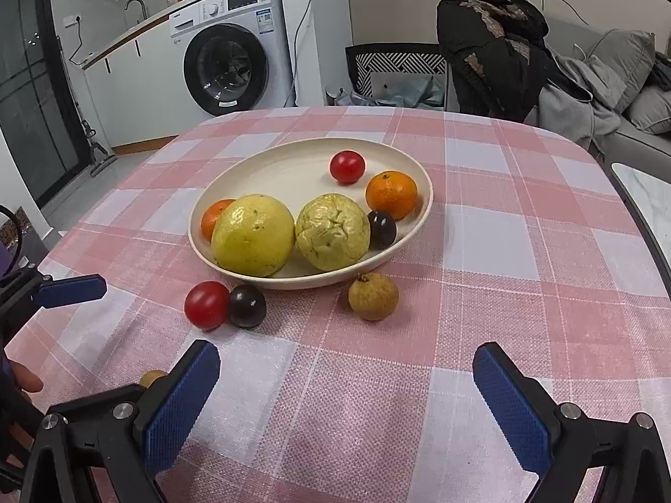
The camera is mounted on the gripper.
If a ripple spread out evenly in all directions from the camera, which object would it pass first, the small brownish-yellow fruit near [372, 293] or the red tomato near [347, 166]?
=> the small brownish-yellow fruit
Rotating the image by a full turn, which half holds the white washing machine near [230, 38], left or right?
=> left
